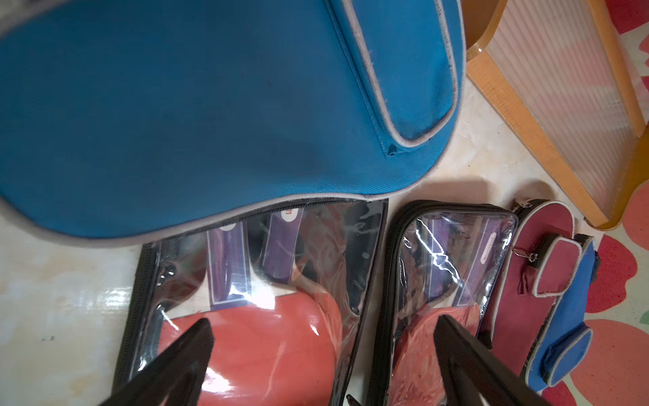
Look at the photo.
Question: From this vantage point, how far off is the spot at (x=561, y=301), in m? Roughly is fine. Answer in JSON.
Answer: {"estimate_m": 0.37}

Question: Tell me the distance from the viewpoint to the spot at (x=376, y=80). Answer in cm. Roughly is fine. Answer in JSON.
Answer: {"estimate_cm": 13}

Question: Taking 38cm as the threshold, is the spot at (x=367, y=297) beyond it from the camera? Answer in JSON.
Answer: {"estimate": false}

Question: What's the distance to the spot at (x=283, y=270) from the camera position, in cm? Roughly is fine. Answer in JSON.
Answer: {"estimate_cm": 17}

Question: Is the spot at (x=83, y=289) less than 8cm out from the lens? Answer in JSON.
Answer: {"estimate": false}

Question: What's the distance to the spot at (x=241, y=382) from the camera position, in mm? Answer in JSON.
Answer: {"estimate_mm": 164}

